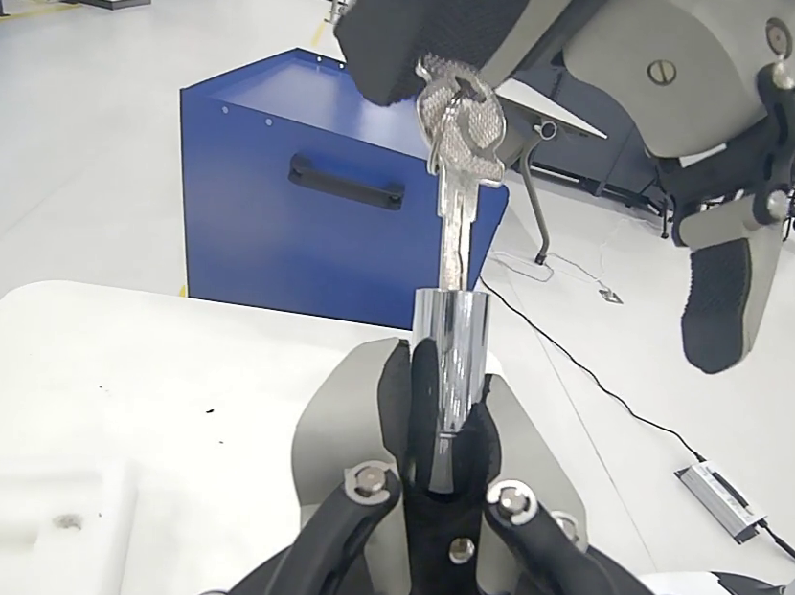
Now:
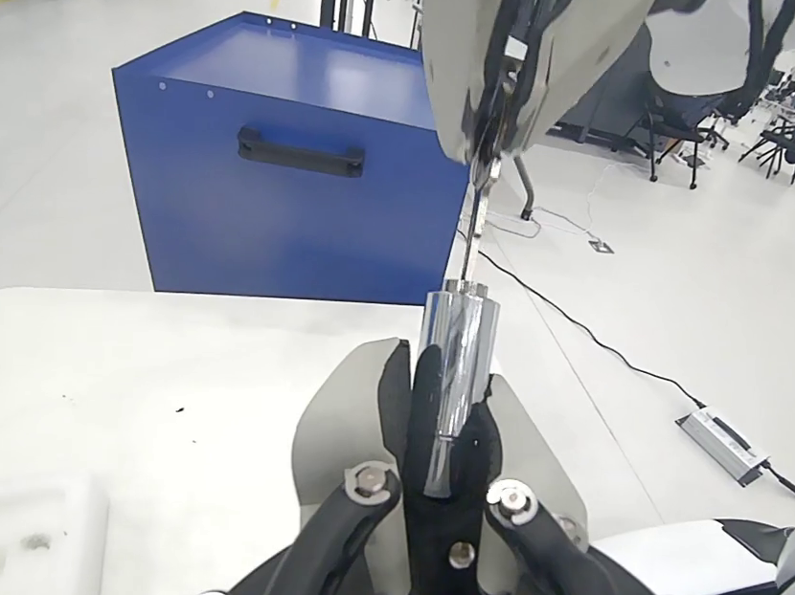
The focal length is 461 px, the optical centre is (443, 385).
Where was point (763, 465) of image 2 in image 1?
[760, 524]
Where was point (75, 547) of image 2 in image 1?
[108, 529]
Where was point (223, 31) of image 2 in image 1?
[277, 64]
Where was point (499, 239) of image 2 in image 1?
[512, 280]
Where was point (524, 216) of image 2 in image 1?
[538, 261]
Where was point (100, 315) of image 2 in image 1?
[139, 314]
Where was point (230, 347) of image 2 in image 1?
[260, 357]
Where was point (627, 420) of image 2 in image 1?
[627, 467]
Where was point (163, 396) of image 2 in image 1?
[194, 396]
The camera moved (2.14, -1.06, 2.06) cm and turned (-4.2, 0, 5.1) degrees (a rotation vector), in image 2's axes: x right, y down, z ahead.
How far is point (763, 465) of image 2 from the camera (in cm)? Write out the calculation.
In image 1: (760, 524)
Lens distortion: too large to triangulate
Depth ~ 144.9 cm
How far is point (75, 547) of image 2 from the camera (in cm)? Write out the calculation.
In image 1: (108, 529)
Lens distortion: too large to triangulate
Depth ~ 28.6 cm
